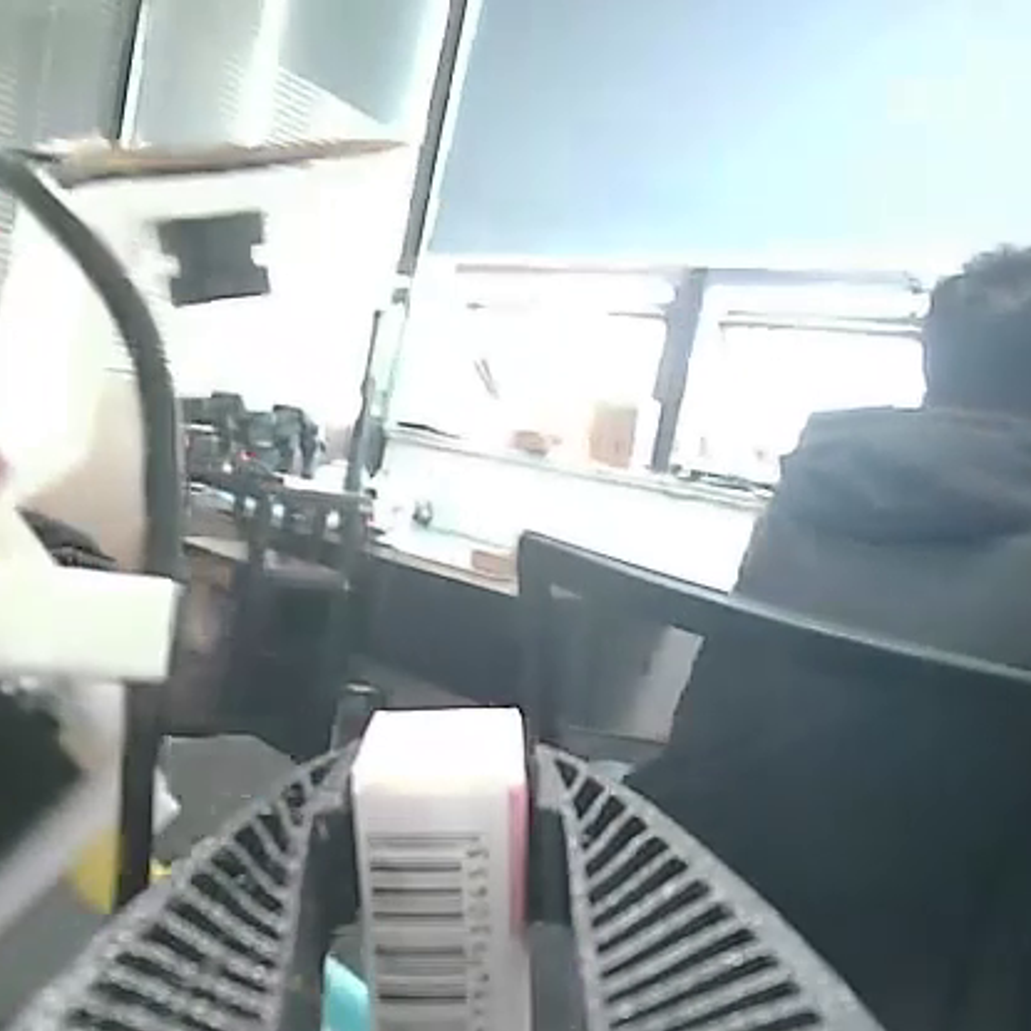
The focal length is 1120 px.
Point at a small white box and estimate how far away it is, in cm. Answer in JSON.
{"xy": [443, 945], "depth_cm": 12.1}
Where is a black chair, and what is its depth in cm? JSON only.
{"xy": [828, 796], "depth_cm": 67.3}
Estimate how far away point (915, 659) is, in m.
0.643
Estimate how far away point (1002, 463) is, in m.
0.744
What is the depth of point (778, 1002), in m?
0.087
